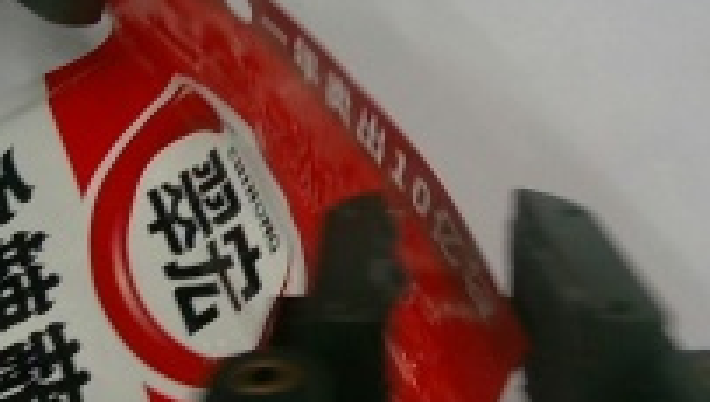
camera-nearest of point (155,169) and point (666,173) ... Point (666,173).
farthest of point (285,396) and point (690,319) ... Point (690,319).
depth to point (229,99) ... 182 mm.
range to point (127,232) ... 184 mm.
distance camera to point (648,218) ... 160 mm.
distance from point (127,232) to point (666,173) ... 125 mm.
